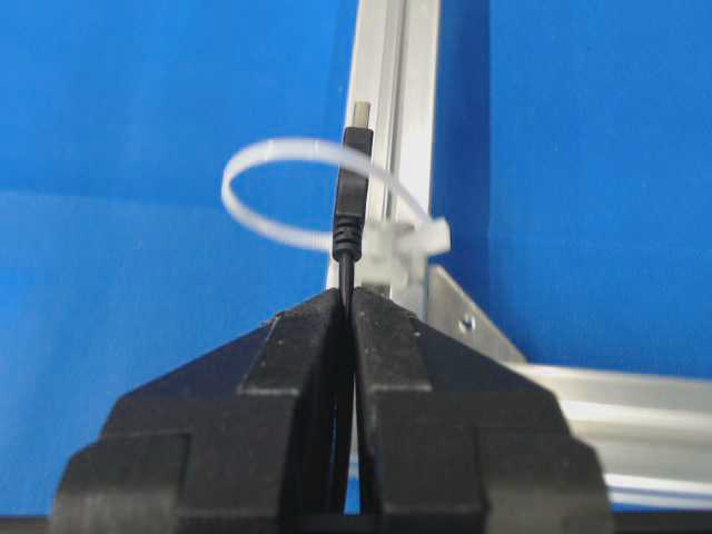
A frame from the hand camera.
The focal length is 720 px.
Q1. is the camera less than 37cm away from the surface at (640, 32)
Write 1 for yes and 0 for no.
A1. 1

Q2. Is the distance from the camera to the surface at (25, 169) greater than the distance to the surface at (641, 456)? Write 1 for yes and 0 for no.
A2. 1

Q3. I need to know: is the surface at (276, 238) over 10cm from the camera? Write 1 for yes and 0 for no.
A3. 1

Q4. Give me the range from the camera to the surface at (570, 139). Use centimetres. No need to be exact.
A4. 27

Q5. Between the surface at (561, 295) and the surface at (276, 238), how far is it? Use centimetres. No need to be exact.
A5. 10

